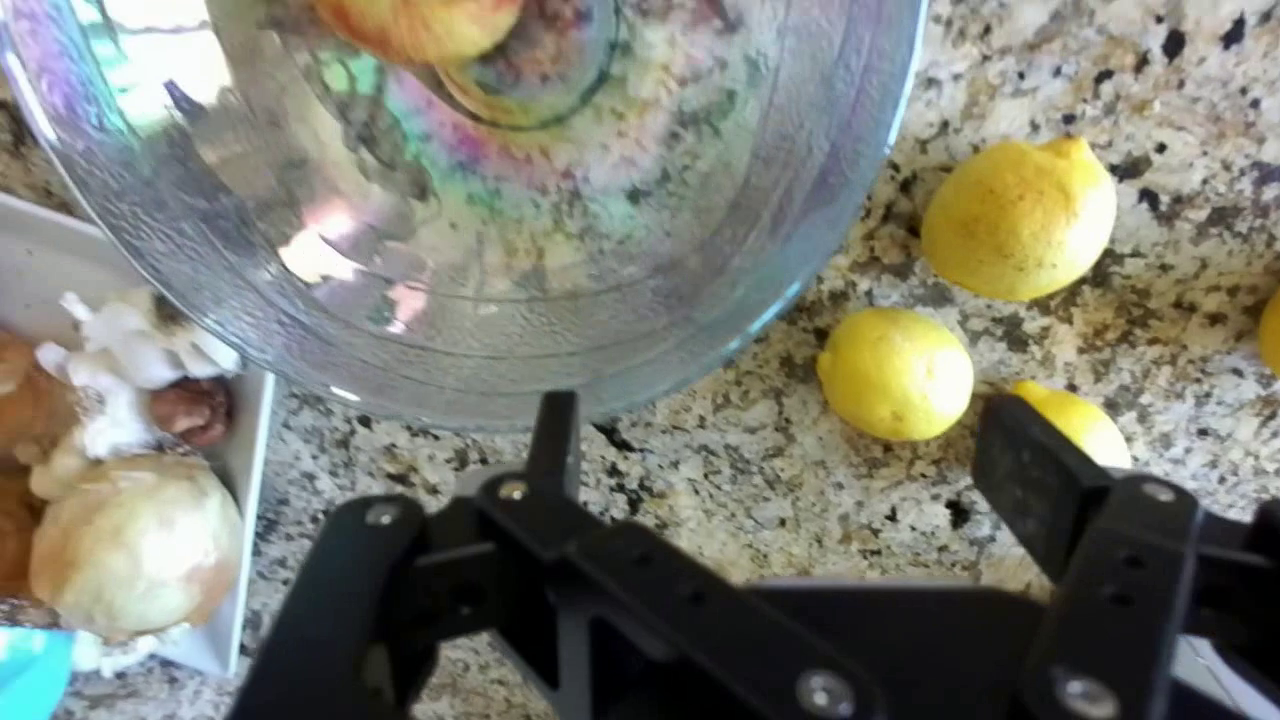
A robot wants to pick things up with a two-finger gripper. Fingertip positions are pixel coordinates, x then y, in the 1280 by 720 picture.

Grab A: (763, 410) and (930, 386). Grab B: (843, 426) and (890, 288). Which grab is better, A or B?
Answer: B

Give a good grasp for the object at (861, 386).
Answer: [[804, 403], [979, 323]]

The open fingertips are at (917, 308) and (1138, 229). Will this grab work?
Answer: No

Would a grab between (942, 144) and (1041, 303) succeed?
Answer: Yes

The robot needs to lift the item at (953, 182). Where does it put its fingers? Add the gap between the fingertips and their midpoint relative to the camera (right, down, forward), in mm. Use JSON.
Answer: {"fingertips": [[938, 302], [1093, 114]], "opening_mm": 90, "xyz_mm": [149, -60, 298]}

